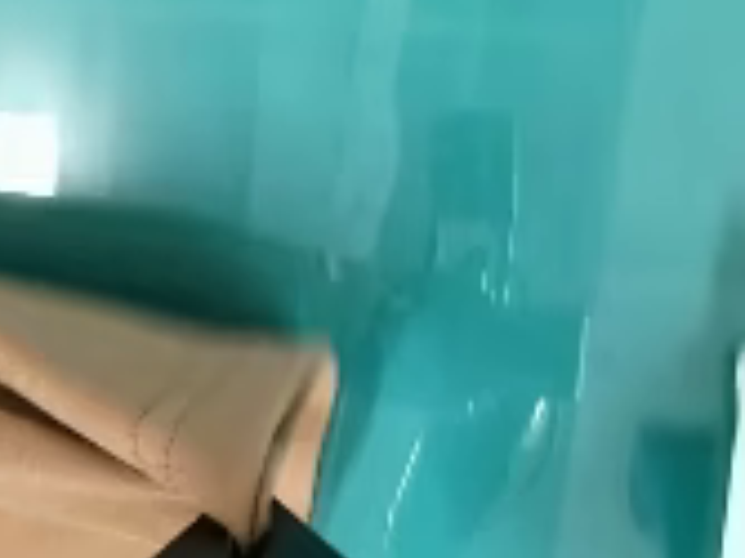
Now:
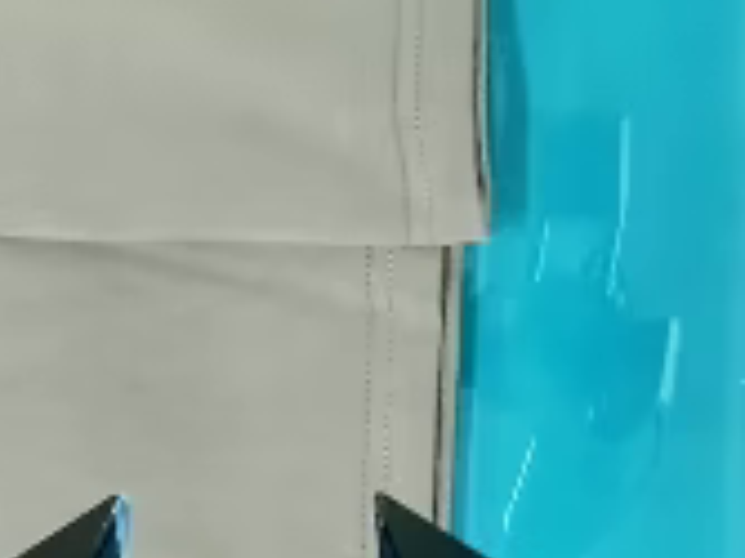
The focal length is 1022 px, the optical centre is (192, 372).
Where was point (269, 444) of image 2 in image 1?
out of view
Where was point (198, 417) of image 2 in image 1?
out of view
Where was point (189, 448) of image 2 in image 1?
out of view
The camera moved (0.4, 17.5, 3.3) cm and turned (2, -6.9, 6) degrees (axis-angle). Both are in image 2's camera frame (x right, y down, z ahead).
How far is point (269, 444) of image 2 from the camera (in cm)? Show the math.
Same point in image 1: out of view, so can't triangulate
Estimated depth: about 33.9 cm
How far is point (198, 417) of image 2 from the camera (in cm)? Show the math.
Same point in image 1: out of view, so can't triangulate
Estimated depth: about 34.4 cm
